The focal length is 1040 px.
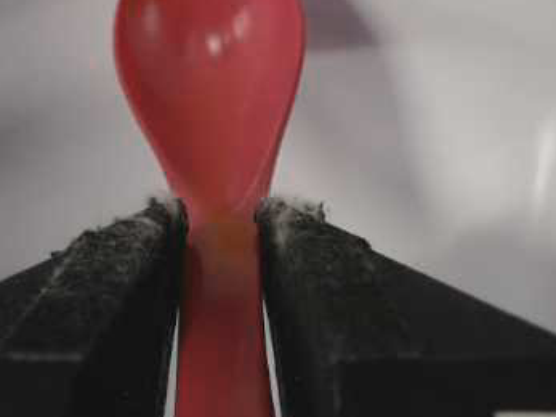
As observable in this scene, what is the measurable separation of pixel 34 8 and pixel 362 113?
0.074 meters

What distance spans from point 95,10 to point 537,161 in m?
0.099

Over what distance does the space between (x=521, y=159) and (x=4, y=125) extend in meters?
0.109

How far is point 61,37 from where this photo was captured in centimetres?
22.7

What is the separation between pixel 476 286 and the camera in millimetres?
213

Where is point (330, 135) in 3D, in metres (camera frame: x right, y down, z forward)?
(0.012, -0.016, 0.230)

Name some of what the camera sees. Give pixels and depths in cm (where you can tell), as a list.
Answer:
- red spoon (213, 93)
- white bowl (484, 76): 20.8 cm

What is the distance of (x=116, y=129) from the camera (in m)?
0.237

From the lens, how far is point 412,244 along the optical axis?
22.5 centimetres

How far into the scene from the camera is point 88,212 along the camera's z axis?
237 millimetres

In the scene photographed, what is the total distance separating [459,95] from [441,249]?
0.033 m

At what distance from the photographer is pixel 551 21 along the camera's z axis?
7.42 inches

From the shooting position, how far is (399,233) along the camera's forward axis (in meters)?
0.226

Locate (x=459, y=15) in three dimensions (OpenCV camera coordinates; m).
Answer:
(0.036, -0.038, 0.206)

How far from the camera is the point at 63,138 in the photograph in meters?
0.234
